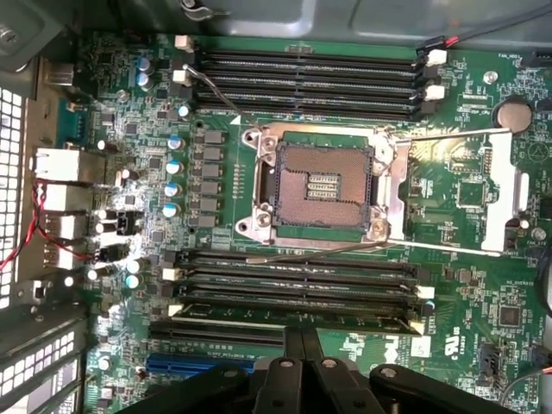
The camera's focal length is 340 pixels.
Compare the depth of the CPU socket located at (323, 185) and pixel (511, 177); which is closer to the camera?
[A] pixel (511, 177)
[B] the CPU socket located at (323, 185)
[A] pixel (511, 177)
Compare the depth of pixel (210, 97) and pixel (548, 298); which is closer to the camera?
[A] pixel (548, 298)
[B] pixel (210, 97)
[A] pixel (548, 298)
Compare the depth of pixel (431, 40) and pixel (48, 28); which is closer to the camera?
[A] pixel (431, 40)
[B] pixel (48, 28)
[B] pixel (48, 28)
